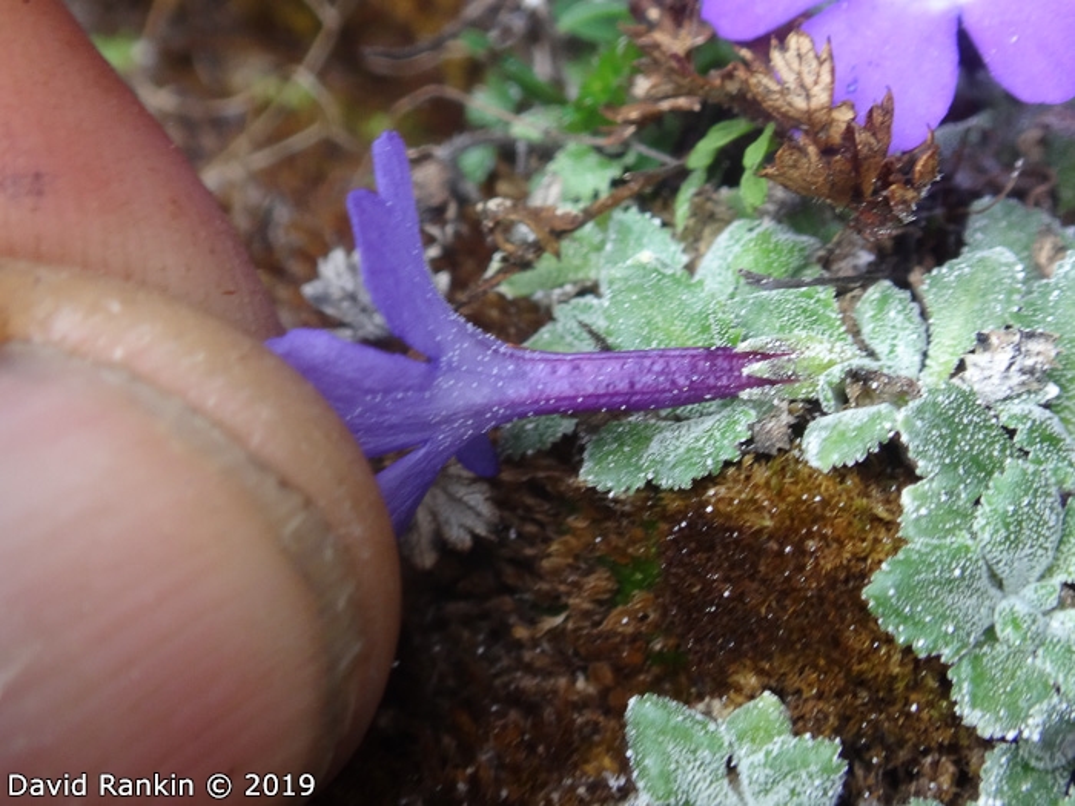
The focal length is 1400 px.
what is distance of the flower corolla tube near column 469, row 363 to the camera
I need it in inches. Round it. Write numbers in words.
two inches

distance camera the green hairy leaf near column 667, row 447
I need it in inches. Round it. Write numbers in words.
two inches

Range to the withered leaf near column 837, row 142? I need it in inches. Round it. Write numbers in words.
two inches

Less than 1.1 inches between the lens and the spot at pixel column 31, row 17? Reply YES or NO.
NO

Looking at this photo, what's the depth of the spot at pixel column 681, row 433? I need it in inches. Round it. Write numbers in words.
two inches

